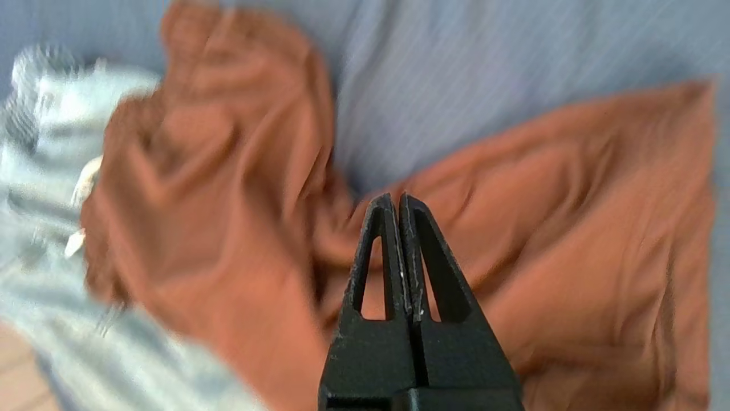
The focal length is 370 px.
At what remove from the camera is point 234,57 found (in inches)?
9.36

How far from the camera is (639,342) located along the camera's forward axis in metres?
0.208

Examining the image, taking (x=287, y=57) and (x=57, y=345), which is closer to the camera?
(x=287, y=57)

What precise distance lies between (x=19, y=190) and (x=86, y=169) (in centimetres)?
7.8

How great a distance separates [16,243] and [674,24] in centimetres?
54.4

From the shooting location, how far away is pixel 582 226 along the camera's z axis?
7.83 inches

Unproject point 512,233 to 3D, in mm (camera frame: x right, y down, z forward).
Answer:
(88, 16, 221)

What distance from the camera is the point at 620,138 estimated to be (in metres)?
0.199

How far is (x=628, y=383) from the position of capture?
0.214 m

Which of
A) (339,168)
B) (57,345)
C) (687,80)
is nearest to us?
(687,80)

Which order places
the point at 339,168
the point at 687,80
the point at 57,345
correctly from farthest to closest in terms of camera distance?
1. the point at 57,345
2. the point at 339,168
3. the point at 687,80

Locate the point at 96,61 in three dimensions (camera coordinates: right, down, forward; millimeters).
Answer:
(-237, -127, 319)

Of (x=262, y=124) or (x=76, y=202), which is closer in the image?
(x=262, y=124)

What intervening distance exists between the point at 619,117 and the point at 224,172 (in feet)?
0.758

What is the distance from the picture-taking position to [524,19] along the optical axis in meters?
0.207

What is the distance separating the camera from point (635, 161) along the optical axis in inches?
7.54

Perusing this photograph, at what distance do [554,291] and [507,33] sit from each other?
15.1cm

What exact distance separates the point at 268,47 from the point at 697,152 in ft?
0.807

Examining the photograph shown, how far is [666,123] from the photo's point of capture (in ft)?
0.616

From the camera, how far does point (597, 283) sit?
0.679 ft

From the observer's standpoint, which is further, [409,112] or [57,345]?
[57,345]

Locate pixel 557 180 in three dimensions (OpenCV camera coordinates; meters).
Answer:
(0.109, -0.015, 0.210)

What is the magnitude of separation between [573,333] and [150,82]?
35.2cm
